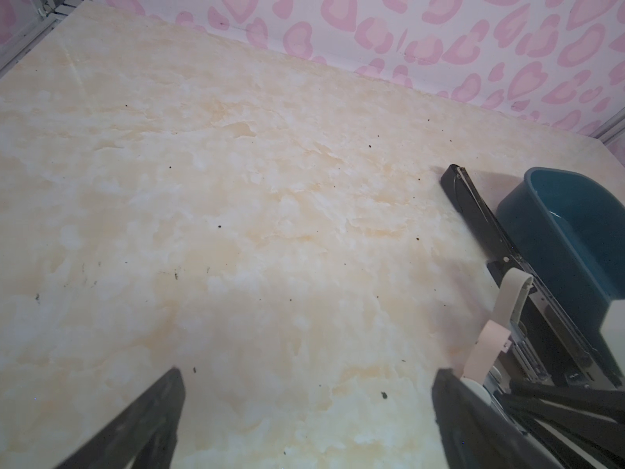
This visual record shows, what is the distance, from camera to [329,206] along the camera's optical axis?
1.038ft

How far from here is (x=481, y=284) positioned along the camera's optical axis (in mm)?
318

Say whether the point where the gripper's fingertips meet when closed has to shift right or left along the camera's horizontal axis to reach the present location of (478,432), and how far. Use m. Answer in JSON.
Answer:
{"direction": "right", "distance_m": 0.047}

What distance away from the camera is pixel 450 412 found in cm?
8.3

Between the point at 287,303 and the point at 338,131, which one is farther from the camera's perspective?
the point at 338,131

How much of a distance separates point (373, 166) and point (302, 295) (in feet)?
0.702

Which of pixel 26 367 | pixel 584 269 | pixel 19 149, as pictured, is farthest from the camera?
pixel 584 269

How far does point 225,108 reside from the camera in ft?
1.170

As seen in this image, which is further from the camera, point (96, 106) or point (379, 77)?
point (379, 77)

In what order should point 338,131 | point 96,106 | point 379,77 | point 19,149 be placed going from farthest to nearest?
point 379,77, point 338,131, point 96,106, point 19,149

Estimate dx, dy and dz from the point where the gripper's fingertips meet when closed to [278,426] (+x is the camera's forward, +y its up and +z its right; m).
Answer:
(0.099, -0.082, -0.022)

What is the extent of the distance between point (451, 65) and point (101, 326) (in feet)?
2.249

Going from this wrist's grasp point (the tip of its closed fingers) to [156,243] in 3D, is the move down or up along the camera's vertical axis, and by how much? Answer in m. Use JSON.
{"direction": "up", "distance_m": 0.043}

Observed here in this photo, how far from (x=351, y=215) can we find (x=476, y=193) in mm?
181

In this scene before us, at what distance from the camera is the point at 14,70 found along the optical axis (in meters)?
0.295

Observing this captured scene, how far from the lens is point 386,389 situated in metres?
0.228

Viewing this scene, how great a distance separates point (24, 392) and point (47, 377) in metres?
0.012

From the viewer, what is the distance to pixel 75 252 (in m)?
0.215

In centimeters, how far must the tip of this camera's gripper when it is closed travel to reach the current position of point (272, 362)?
13.2

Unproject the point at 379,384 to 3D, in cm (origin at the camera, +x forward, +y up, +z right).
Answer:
(22.8, -12.1, 5.8)

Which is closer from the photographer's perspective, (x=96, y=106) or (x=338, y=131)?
(x=96, y=106)

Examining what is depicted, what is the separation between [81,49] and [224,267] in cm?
36.1

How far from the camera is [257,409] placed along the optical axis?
195mm

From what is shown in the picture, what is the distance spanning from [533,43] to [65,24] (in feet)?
2.622

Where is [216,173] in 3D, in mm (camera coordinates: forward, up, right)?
(297, 65, -110)

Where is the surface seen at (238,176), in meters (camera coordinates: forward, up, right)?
(0.302, 0.062, -0.087)

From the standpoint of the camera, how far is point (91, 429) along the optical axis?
6.49 inches
